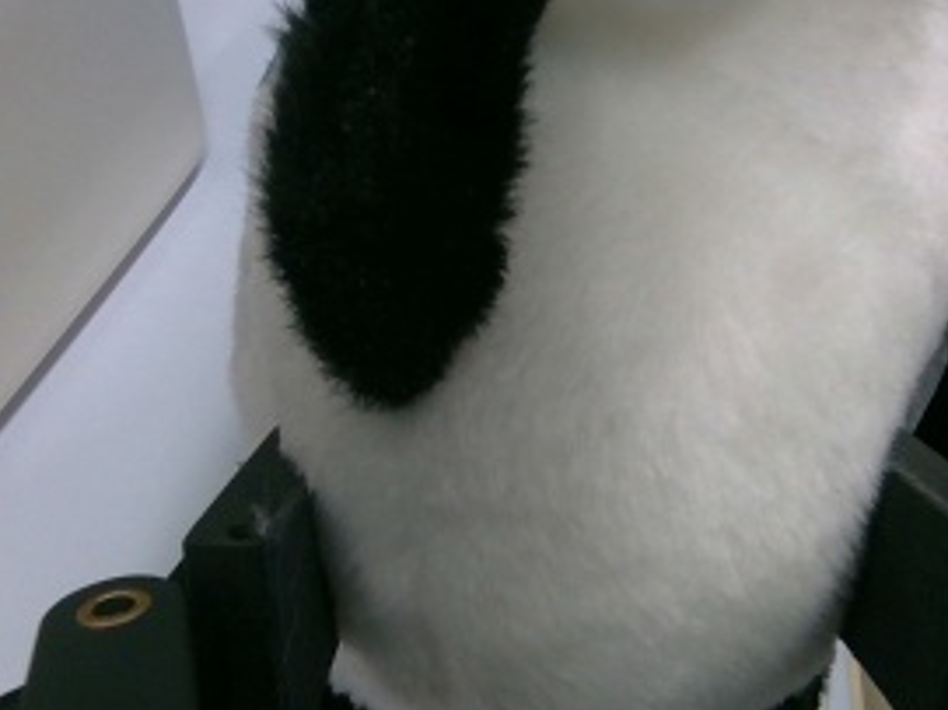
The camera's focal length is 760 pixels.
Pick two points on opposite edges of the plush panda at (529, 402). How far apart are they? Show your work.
True size ≈ 7.2 cm
Edges: (254, 394), (901, 413)
Size in pixels = √((901 − 254)² + (413 − 394)²) = 647 px
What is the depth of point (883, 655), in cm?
8.3
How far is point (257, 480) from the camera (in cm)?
8.3
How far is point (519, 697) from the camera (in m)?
0.080
